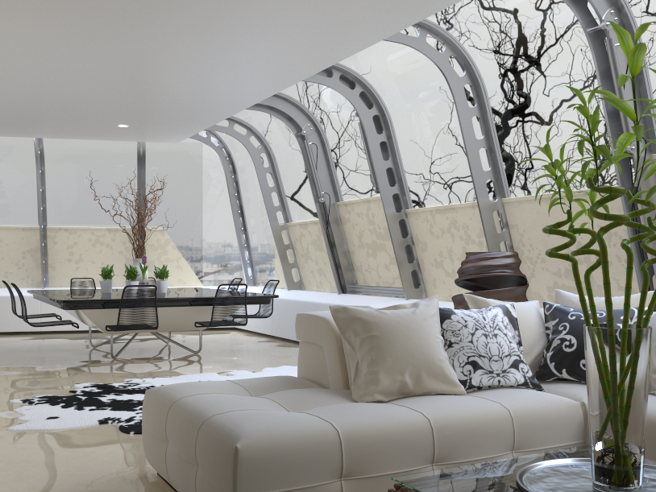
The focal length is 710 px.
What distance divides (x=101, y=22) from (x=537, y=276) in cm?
425

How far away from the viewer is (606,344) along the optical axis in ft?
7.27

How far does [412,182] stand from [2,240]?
705 cm

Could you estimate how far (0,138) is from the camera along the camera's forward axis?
10.9 meters

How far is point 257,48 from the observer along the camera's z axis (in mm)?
5902

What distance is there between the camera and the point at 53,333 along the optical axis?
11.3 meters

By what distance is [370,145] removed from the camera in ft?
25.7

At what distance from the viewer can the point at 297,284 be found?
10810 millimetres

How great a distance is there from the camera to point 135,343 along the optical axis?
1000 cm

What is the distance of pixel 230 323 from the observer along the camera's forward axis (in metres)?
8.05

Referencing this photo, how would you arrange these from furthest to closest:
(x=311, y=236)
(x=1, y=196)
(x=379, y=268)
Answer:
(x=1, y=196), (x=311, y=236), (x=379, y=268)

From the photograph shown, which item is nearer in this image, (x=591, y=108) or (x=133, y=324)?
(x=591, y=108)

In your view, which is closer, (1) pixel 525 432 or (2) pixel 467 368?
(1) pixel 525 432

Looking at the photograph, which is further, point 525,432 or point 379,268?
point 379,268

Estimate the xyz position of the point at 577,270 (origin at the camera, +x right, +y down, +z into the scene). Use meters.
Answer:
(0.81, 0.08, 2.33)

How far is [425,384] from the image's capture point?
350 cm

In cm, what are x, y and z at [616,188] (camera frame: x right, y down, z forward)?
(86, -17, 215)

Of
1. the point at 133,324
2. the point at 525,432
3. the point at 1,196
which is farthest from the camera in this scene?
the point at 1,196

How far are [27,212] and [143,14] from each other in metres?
7.29

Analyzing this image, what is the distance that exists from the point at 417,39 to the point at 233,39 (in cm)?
166

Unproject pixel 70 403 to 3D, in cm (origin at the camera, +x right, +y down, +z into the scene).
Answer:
(-207, 126, 567)

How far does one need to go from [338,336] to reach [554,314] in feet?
4.15

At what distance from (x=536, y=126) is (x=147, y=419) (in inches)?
163
